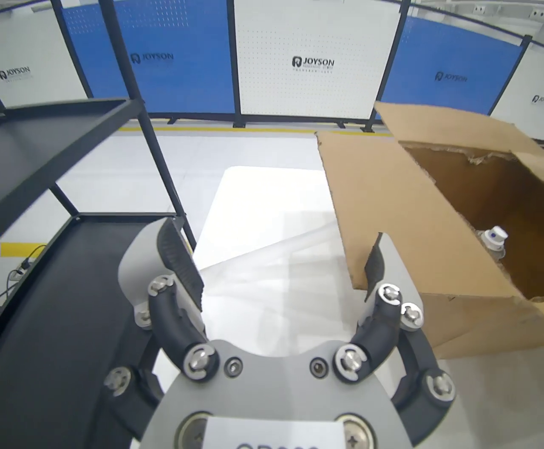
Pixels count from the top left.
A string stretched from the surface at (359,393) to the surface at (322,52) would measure 2.445 m.
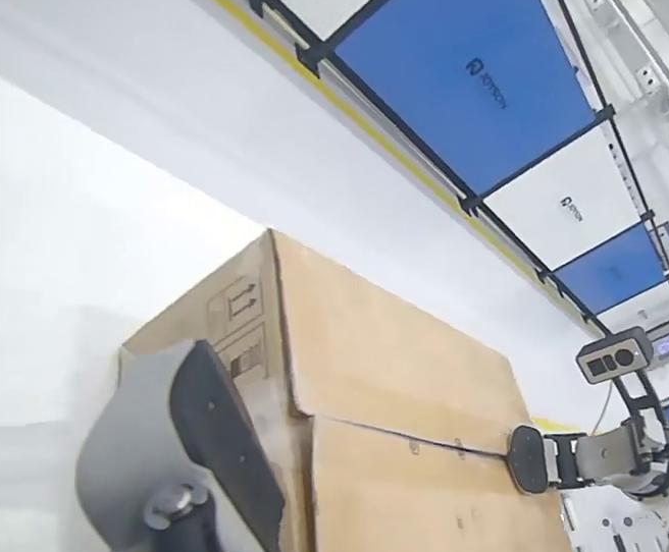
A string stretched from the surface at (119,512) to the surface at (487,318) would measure 2.812 m.
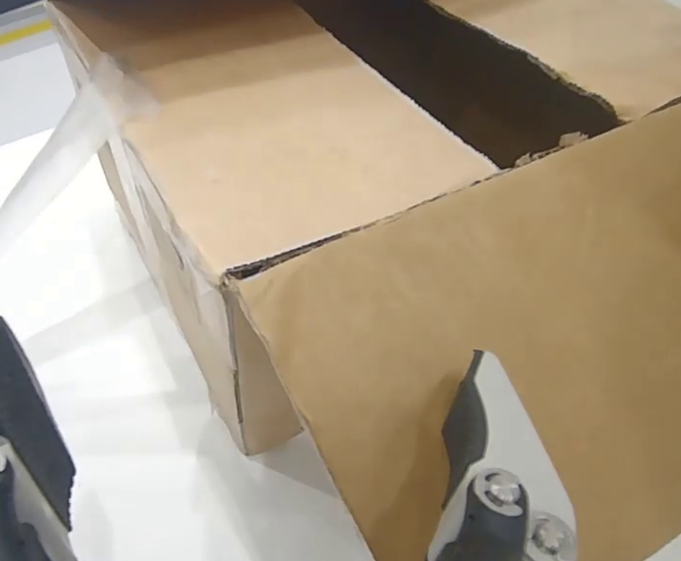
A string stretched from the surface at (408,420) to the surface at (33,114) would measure 1.819 m.
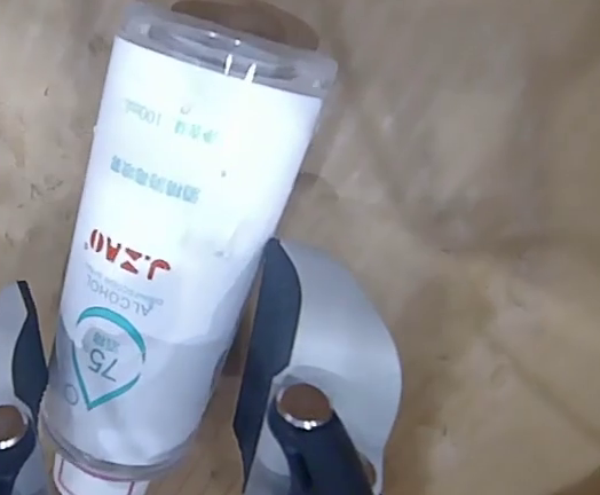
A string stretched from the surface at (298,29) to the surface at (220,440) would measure 0.114 m.
